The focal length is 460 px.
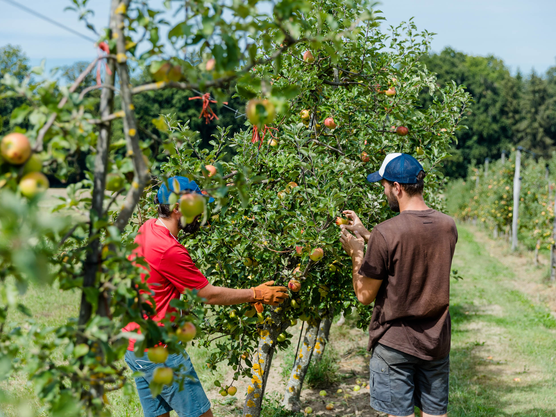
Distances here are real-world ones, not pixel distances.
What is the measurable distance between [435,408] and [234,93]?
1884mm

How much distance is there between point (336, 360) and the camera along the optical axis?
4.61 metres

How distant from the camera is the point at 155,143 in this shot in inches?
49.6

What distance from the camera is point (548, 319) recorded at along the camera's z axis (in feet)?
20.6

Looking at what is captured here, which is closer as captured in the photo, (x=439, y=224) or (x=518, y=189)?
(x=439, y=224)

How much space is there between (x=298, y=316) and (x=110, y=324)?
1816mm

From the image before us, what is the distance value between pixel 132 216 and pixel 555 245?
7232 mm

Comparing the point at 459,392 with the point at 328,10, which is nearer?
the point at 328,10

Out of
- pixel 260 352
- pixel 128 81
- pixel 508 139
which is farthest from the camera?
pixel 508 139

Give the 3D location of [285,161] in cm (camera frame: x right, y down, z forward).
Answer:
(4, -25, 240)

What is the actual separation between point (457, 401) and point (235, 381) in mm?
1850

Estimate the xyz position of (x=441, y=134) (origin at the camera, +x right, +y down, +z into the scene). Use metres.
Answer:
(1.05, -0.47, 2.97)

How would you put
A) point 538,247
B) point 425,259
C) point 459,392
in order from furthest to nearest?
point 538,247
point 459,392
point 425,259

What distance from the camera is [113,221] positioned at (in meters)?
2.48

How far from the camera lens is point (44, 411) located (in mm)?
2991

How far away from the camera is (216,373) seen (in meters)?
4.12

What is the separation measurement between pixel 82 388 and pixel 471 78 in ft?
154

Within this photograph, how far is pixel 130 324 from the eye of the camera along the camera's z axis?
2003 mm

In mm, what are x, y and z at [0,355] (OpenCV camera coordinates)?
(-676, 357, 1116)

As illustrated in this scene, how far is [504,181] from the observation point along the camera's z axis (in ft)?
43.9

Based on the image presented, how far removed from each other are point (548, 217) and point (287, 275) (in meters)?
7.92

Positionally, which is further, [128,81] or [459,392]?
[459,392]

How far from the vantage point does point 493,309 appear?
6893 mm
